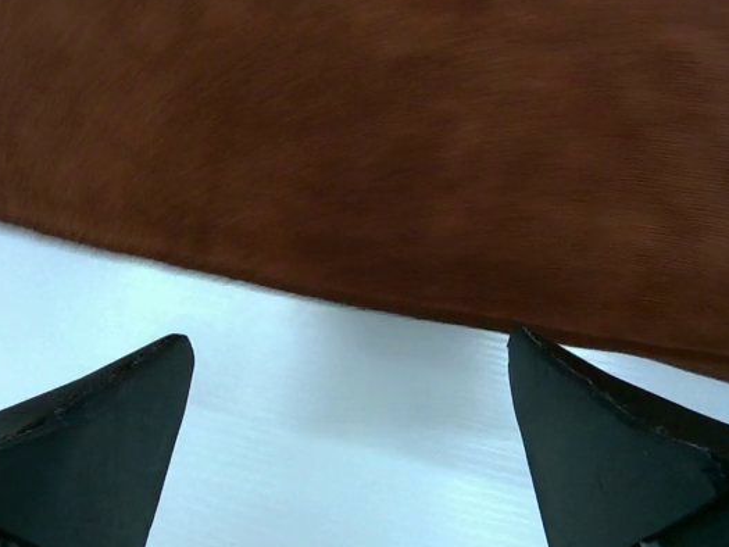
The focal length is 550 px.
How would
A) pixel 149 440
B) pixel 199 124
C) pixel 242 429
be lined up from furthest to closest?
1. pixel 242 429
2. pixel 199 124
3. pixel 149 440

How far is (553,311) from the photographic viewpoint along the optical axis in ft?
0.624

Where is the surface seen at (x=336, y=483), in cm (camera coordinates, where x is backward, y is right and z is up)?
(-22.6, -1.1, -8.7)

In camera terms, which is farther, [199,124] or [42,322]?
[42,322]

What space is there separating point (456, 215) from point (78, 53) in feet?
0.474

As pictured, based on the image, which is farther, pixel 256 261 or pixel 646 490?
pixel 256 261

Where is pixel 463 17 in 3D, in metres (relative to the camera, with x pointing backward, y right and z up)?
(-0.173, 0.031, 0.081)

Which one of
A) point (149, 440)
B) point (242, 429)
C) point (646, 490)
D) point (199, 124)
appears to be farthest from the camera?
point (242, 429)

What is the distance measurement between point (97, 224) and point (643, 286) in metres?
0.197

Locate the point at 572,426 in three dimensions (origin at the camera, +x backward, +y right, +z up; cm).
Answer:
(-10.3, 3.9, -2.9)

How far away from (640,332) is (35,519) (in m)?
0.181

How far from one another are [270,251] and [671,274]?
0.452 ft

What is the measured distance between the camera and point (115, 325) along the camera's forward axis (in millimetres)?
221

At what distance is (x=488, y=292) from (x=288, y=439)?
10.1cm

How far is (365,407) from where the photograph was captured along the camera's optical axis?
0.215 metres

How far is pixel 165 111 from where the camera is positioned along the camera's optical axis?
0.192 metres

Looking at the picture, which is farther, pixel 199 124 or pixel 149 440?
pixel 199 124

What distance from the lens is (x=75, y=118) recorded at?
19.7 centimetres

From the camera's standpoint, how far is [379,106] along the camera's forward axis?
182 millimetres

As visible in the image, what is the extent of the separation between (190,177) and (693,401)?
0.651 ft

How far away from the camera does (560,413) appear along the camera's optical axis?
110 millimetres

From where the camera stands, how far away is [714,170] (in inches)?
6.82

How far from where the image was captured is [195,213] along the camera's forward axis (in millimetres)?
199
